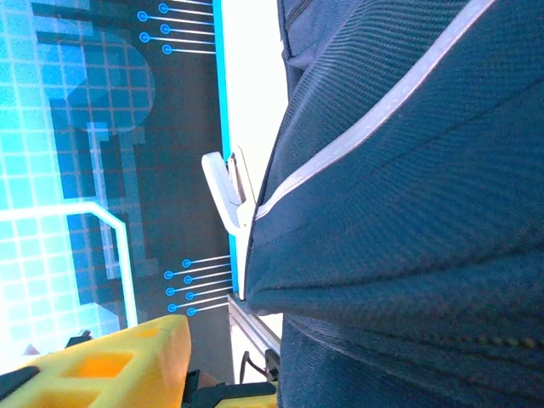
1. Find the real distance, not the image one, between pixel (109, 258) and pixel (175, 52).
~42.3 centimeters
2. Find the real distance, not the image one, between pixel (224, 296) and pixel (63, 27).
~59.9 centimeters
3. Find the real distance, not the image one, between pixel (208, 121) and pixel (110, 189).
~23.6 centimeters
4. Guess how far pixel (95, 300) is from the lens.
~64.5 centimeters
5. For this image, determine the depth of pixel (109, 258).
~64.5 centimeters
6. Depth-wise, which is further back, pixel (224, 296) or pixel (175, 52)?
Pixel (224, 296)
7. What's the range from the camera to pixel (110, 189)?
~63.0 centimeters
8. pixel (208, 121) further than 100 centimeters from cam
No
